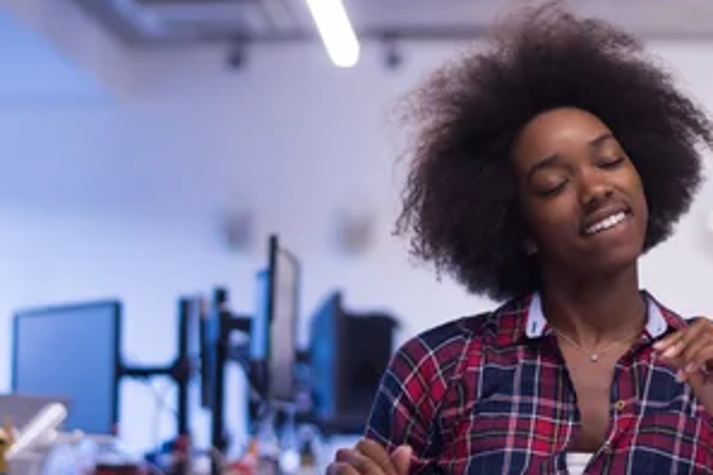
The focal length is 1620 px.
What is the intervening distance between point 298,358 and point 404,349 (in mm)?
3280

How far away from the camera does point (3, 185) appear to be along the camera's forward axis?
1003cm

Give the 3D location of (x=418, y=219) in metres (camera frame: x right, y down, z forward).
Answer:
(0.11, -0.03, 2.75)

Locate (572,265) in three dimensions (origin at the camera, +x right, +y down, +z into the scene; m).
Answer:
(0.31, 0.04, 2.31)

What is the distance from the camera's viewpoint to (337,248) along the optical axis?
31.9ft

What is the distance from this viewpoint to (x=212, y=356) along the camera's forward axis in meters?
4.85

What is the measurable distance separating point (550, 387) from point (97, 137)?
8.06 m

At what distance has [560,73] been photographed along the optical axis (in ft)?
8.73

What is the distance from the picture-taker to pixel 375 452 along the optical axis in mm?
1875

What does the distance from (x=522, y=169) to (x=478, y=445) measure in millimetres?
483

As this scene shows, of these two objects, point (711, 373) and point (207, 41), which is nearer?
point (711, 373)

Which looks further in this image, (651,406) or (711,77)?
(711,77)

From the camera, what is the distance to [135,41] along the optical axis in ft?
32.9

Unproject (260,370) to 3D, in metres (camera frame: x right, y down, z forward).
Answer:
(-0.27, 0.37, 4.58)

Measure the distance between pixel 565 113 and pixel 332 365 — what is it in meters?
2.90

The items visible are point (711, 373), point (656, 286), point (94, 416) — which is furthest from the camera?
point (656, 286)

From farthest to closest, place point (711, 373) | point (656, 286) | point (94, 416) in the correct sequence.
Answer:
point (656, 286)
point (94, 416)
point (711, 373)

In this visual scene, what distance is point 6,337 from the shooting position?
32.1 feet

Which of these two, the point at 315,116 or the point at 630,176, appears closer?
the point at 630,176

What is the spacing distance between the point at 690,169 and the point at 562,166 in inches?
18.3

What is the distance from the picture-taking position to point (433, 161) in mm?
2739

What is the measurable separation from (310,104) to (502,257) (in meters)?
7.35

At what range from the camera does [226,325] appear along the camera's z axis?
4737mm
